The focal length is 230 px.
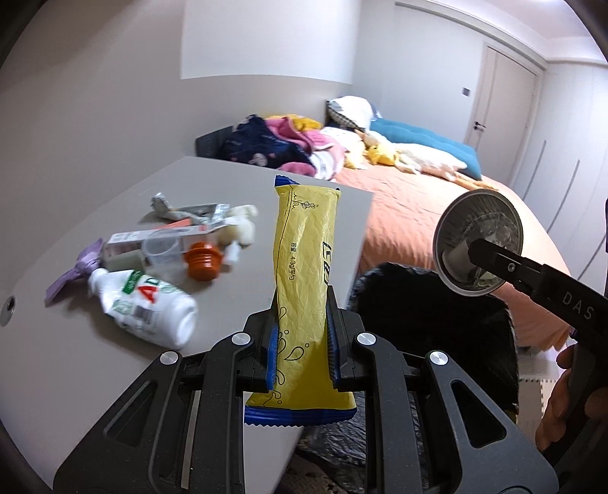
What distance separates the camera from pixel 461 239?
0.511 feet

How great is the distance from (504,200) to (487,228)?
2.8 centimetres

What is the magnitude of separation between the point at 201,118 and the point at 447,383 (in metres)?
0.725

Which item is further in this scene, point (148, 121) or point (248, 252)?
point (148, 121)

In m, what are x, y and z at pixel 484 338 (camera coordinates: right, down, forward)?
(0.368, 0.198, 0.352)

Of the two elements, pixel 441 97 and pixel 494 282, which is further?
pixel 441 97

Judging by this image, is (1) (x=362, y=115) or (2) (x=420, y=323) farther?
(1) (x=362, y=115)

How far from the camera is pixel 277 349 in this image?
0.084 m

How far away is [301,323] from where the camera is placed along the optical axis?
0.303 feet

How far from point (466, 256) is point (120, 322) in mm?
308

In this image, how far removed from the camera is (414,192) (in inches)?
45.41

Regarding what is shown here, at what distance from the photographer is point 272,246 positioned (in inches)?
12.02

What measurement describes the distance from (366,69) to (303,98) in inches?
69.90

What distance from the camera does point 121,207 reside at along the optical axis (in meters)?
0.349

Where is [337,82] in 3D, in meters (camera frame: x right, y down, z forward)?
(0.275, -1.426, 1.727)

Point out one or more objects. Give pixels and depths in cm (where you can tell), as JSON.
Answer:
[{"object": "foil cup", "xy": [460, 230], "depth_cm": 15.6}, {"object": "bag", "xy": [433, 304], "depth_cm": 42.0}, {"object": "grey table", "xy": [95, 380]}, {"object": "small carton", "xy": [129, 237], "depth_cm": 23.5}, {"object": "white bottle", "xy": [146, 308], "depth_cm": 17.0}, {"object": "purple wrapper", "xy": [76, 268]}]

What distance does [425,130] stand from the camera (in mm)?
1770

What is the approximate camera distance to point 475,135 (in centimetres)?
217.2
